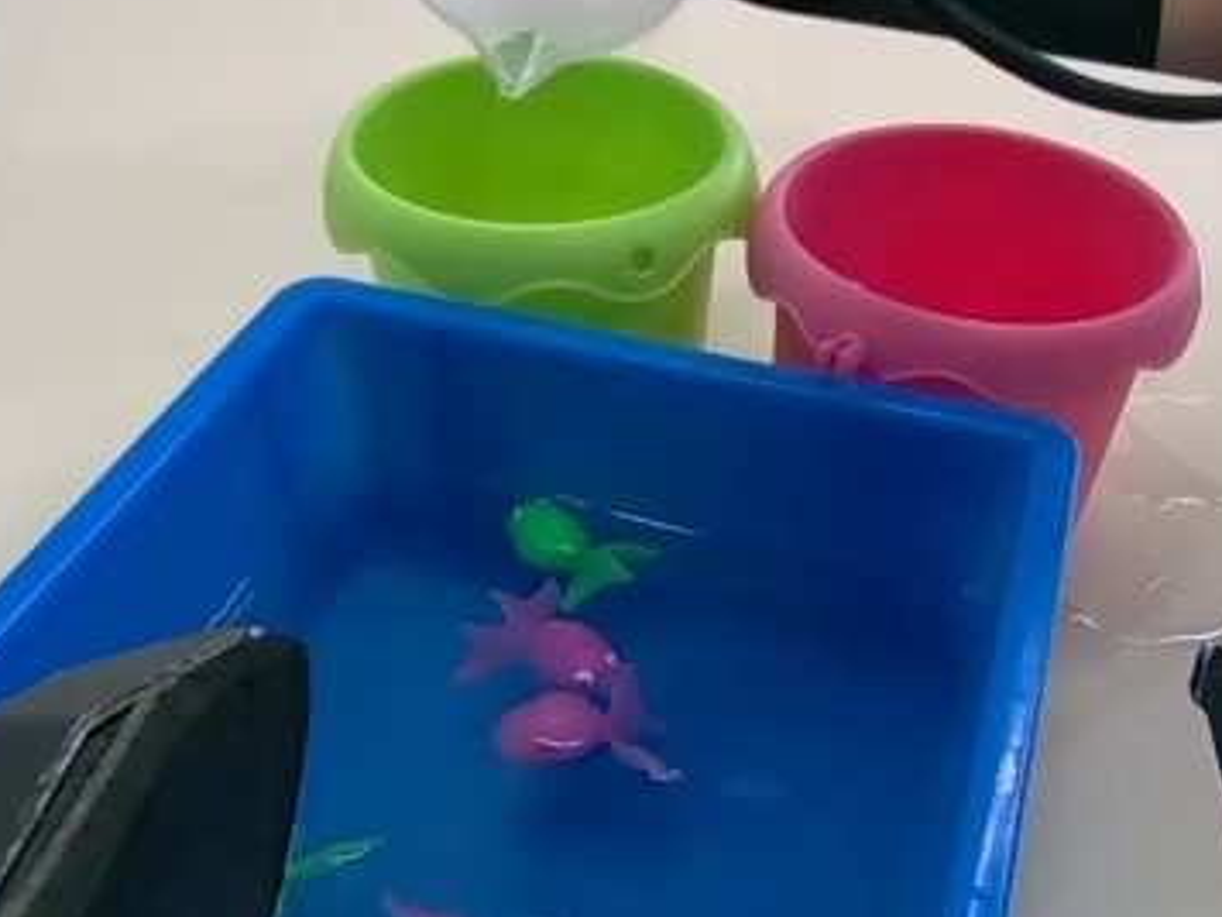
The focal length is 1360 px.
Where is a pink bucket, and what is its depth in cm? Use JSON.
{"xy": [973, 259], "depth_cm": 40.7}
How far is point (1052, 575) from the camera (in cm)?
27.1
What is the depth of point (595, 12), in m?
0.361
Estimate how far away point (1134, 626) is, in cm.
37.8
